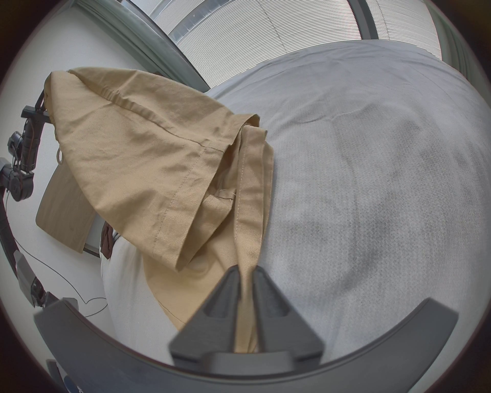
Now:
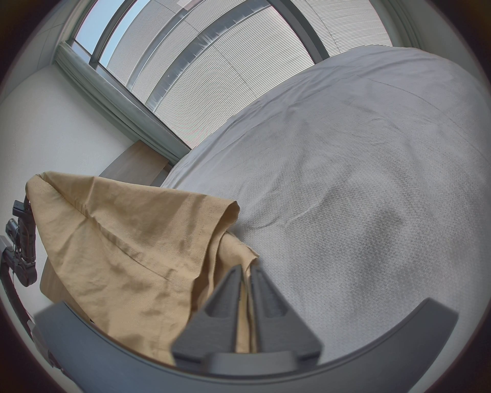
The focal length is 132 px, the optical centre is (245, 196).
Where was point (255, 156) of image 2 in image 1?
[297, 84]
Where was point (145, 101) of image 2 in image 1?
[168, 34]
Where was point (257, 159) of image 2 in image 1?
[300, 85]
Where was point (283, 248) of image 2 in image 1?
[332, 130]
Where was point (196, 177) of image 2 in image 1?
[223, 102]
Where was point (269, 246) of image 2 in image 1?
[318, 130]
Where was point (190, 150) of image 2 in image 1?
[210, 88]
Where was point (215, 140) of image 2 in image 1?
[245, 77]
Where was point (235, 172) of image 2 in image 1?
[275, 93]
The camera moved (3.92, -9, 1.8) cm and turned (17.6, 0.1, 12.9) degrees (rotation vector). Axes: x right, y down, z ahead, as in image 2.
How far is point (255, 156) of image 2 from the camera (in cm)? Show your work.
Match in image 1: (297, 84)
Lens distortion: too large to triangulate
Depth by eye: about 24.0 cm
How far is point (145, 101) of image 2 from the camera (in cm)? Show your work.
Match in image 1: (168, 34)
Lens distortion: too large to triangulate
Depth by eye: about 89.6 cm
